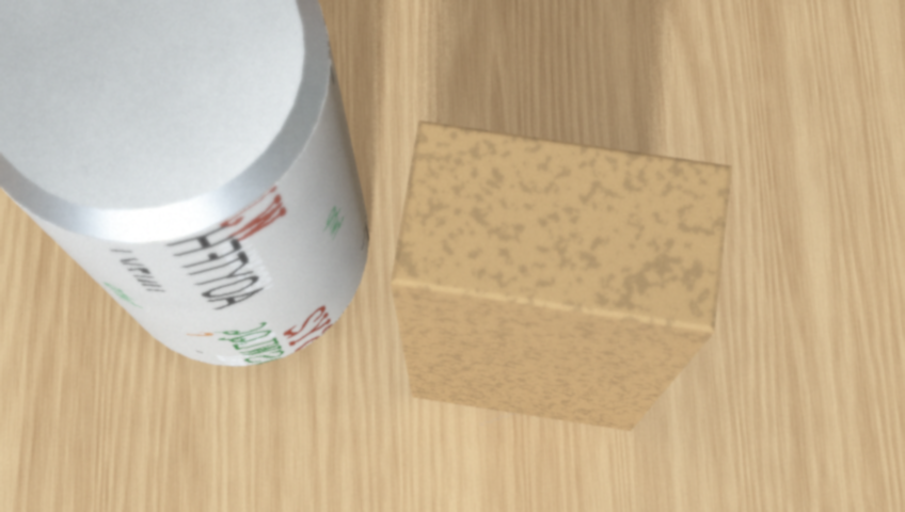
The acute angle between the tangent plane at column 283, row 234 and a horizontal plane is 90°.
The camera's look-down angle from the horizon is 75°.
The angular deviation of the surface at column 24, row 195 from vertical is 45°.
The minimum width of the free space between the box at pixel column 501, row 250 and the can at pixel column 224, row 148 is 1.7 cm.
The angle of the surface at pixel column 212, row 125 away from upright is 90°.
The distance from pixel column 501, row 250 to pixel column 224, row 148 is 5.0 cm.
